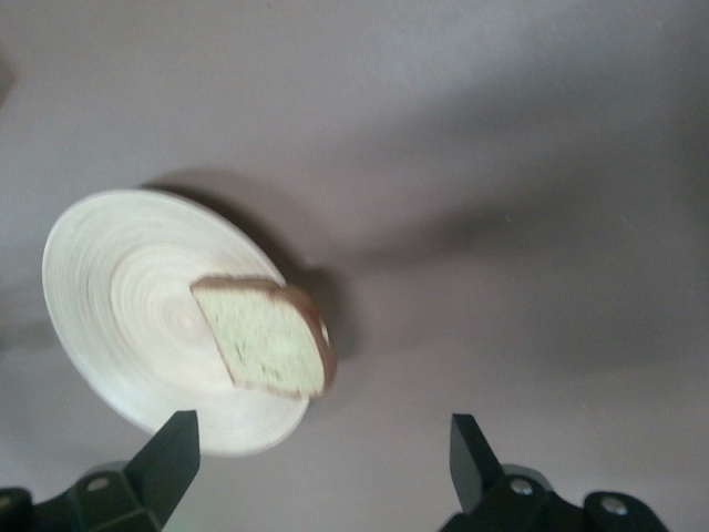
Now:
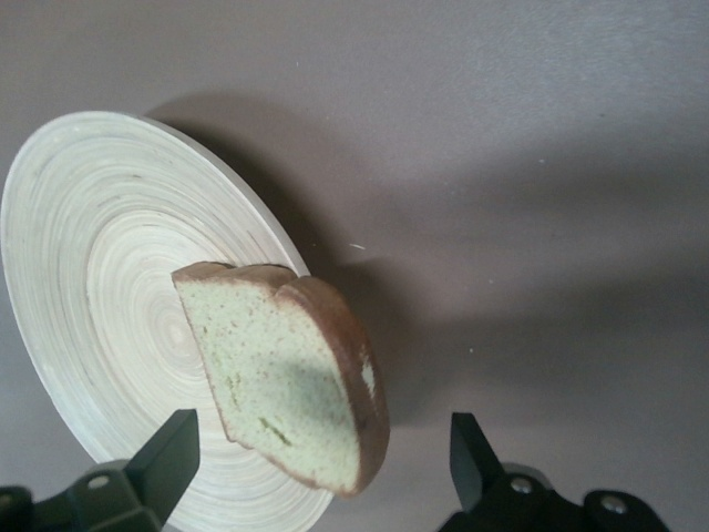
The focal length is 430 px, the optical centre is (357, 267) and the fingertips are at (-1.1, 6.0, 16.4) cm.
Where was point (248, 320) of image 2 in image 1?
[253, 311]
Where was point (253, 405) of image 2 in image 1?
[255, 360]
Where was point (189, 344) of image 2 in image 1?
[197, 327]
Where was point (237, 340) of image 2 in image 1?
[244, 323]
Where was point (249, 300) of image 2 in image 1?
[254, 300]
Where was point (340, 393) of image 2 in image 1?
[312, 344]
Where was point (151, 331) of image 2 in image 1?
[165, 322]
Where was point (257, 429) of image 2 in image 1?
[258, 375]
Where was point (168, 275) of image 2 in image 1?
[179, 284]
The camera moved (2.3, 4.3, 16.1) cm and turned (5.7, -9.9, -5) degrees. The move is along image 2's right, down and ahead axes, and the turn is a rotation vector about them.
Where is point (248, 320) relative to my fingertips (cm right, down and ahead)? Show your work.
Match in image 1: (253, 311)
Lens distortion: small
Corrected for the turn = (253, 311) rotated by (-5.7, 9.9, 5) degrees = (323, 347)
Disparity in x = 323 − 248 = 75 px
Pixels from centre = 323 − 357 = -34 px
Depth = (focal length × move right − pixels from centre × move ahead) / disparity = (430 × 2.3 − (-34) × 16.1) / 75 = (989 − (-547.4)) / 75 = 1536.4 / 75 = 20.5 cm
Right of the camera = (x − centre x) × depth / focal length = (248 − 357) × 20.5 / 430 = -5.2 cm
Down from the camera = (y − centre y) × depth / focal length = (320 − 267) × 20.5 / 430 = 2.5 cm
From the fingertips = (right, down, depth) − fingertips = (-5.2, 2.5, 20.5) − (-1.1, 6.0, 16.4) = (-4.1, -3.5, 4.1) cm
Between the fingers? no
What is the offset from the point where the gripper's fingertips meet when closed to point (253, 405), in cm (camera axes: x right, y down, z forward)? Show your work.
Match in image 1: (255, 360)
Lens distortion: small
Corrected for the turn = (255, 360) rotated by (-5.7, 9.9, 5) degrees = (320, 397)
Disparity in x = 320 − 253 = 67 px
Pixels from centre = 320 − 357 = -37 px
Depth = (focal length × move right − pixels from centre × move ahead) / disparity = (430 × 2.3 − (-37) × 16.1) / 67 = (989 − (-595.7)) / 67 = 1584.7 / 67 = 23.7 cm
Right of the camera = (x − centre x) × depth / focal length = (253 − 357) × 23.7 / 430 = -5.7 cm
Down from the camera = (y − centre y) × depth / focal length = (405 − 267) × 23.7 / 430 = 7.6 cm
From the fingertips = (right, down, depth) − fingertips = (-5.7, 7.6, 23.7) − (-1.1, 6.0, 16.4) = (-4.6, 1.6, 7.3) cm
Between the fingers? no
